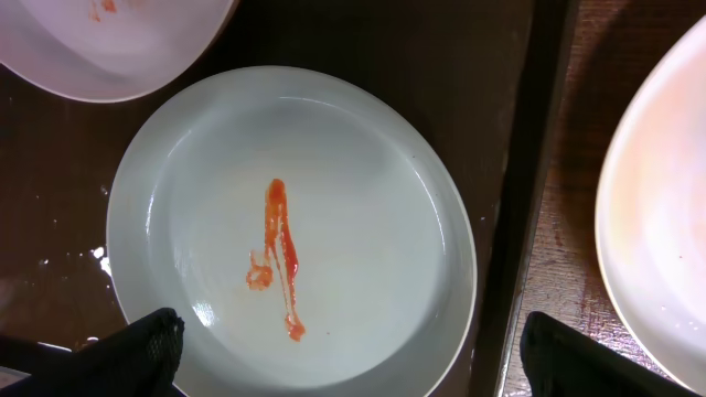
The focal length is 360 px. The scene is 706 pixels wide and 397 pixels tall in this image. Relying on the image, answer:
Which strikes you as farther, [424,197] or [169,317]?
[424,197]

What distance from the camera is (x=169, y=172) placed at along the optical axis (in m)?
0.191

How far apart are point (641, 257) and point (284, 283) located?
0.170m

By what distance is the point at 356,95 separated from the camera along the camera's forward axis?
0.515 feet

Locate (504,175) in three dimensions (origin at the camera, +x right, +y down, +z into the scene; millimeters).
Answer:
(72, -10, 166)

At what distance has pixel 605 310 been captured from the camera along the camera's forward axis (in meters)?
0.165

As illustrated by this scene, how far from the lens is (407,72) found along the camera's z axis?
16.8 cm

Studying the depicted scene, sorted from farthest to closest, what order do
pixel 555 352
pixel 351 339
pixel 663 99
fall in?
pixel 351 339 > pixel 663 99 > pixel 555 352

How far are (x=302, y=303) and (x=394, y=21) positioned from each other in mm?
150

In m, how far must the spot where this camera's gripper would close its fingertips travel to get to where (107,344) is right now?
0.054

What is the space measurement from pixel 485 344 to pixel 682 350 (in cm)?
8.1

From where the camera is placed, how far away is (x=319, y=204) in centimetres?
18.3

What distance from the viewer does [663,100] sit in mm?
143

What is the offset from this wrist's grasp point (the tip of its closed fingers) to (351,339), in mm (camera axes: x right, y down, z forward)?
(1, 41, 96)

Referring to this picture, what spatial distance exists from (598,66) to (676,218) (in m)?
0.073

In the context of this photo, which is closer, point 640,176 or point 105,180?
point 640,176

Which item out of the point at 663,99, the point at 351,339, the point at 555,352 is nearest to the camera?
the point at 555,352

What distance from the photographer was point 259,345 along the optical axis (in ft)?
0.668

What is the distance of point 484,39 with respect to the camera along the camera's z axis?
0.523 ft

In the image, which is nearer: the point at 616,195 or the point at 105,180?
the point at 616,195

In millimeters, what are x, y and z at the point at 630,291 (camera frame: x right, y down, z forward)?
(123, 41, 155)

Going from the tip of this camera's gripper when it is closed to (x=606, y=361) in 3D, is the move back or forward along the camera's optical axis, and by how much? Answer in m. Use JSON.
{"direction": "back", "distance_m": 0.029}

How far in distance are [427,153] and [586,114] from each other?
0.237ft

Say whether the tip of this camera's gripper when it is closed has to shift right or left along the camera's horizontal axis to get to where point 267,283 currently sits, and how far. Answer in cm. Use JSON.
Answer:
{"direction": "left", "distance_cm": 4.5}

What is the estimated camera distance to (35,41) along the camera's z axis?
199 millimetres

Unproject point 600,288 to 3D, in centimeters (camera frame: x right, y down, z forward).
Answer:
(11.6, 4.2, 16.4)

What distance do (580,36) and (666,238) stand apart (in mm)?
95
